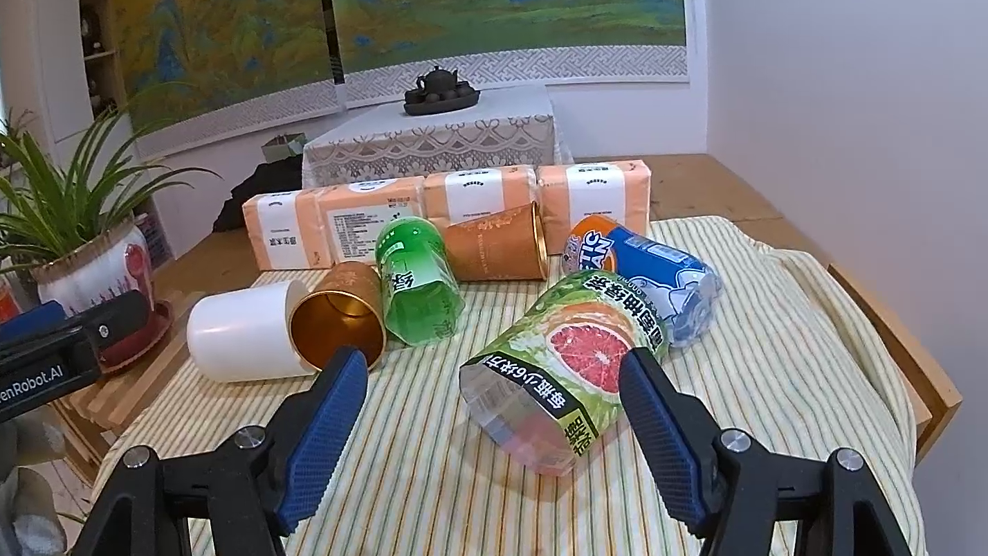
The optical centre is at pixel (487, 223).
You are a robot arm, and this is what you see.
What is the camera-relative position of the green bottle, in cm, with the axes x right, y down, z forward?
-5.2, 4.9, 31.6
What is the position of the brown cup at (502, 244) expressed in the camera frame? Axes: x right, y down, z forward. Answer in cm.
1.0, 0.6, 37.4
